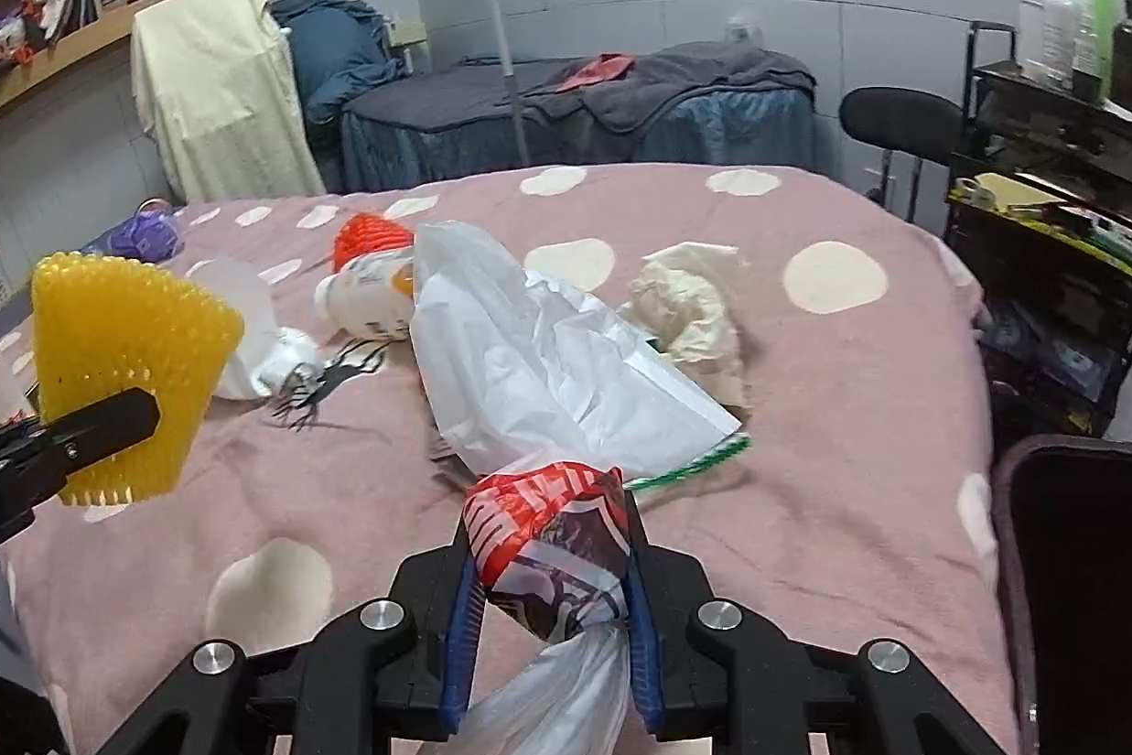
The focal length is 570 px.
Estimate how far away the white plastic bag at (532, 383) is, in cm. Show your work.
Real size ≈ 7.6 cm
Edges: (413, 312), (674, 469)
Apparent size = √((674 - 413)² + (469 - 312)²) = 305 px
Depth = focal length · real size / apparent size = 570 · 7.6 / 305 = 14.2 cm
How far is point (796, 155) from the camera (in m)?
1.04
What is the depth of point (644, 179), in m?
0.51
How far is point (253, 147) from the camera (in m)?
1.34
